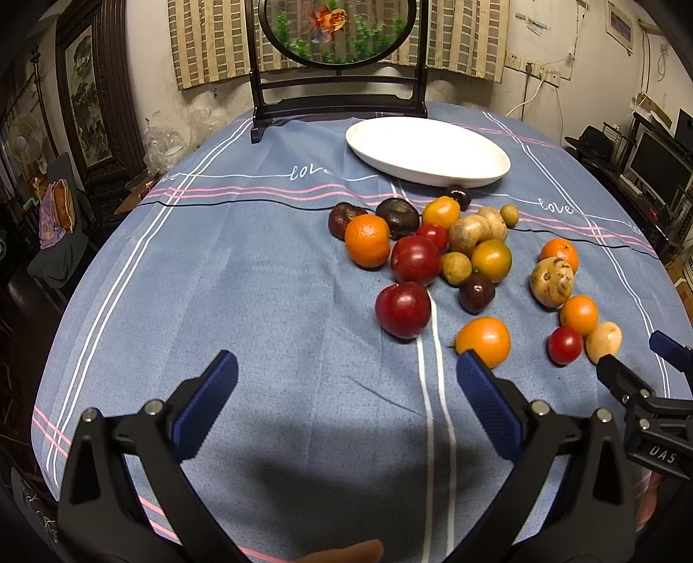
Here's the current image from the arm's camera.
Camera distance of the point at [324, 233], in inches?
about 10.3 in
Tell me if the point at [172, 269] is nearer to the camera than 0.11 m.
no
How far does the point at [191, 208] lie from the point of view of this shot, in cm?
about 29.5 cm
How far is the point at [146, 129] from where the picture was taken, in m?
about 1.015 m
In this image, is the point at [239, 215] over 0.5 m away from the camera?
no
